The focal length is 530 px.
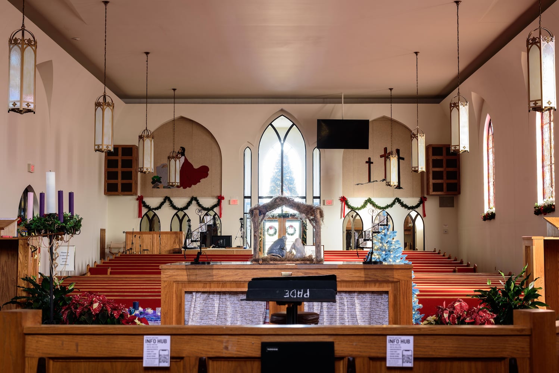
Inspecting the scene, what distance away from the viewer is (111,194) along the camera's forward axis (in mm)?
15617

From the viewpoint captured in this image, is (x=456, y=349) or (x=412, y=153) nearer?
(x=456, y=349)

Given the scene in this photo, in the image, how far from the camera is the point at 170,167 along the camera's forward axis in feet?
46.4

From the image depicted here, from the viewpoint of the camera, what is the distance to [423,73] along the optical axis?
44.4 ft

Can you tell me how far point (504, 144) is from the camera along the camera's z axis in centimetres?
1180

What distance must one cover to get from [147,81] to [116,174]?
316cm

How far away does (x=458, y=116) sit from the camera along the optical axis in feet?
30.7

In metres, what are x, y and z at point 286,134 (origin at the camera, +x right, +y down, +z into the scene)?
(0.20, -1.63, 16.52)

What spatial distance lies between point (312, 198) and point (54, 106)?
7.78 m

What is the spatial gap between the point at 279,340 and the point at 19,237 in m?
2.85

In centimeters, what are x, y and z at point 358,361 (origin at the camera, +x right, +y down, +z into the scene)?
(33, 72, 219)

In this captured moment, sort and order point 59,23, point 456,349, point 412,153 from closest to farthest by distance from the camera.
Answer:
1. point 456,349
2. point 59,23
3. point 412,153

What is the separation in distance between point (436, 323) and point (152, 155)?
10.2 meters

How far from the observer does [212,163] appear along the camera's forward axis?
16266mm

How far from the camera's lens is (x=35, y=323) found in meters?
2.27

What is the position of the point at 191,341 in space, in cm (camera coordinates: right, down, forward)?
(-36, 64, 220)

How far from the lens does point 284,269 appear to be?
486 cm

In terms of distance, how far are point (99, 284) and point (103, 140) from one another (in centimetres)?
258

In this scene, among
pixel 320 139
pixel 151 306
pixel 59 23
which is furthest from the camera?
pixel 320 139

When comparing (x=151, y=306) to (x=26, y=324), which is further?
(x=151, y=306)

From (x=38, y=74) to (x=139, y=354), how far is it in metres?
10.4

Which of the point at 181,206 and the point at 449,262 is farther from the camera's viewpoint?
the point at 181,206

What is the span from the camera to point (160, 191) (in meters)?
16.1
